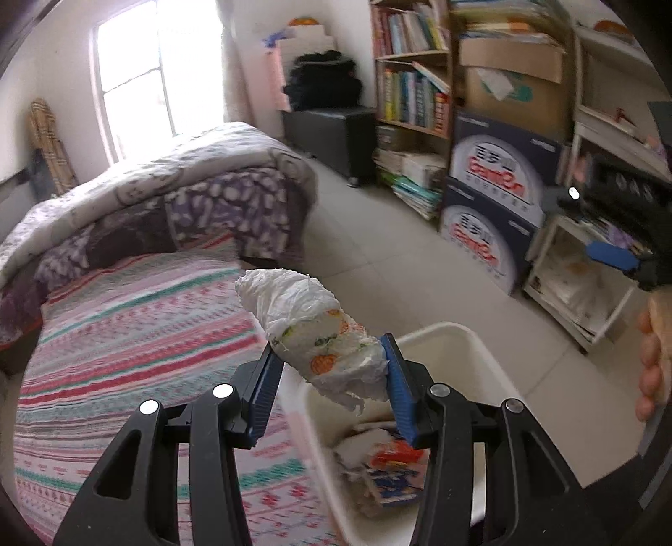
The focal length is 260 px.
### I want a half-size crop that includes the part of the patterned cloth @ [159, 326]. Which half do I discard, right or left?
right

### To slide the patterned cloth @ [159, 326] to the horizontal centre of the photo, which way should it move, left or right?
right

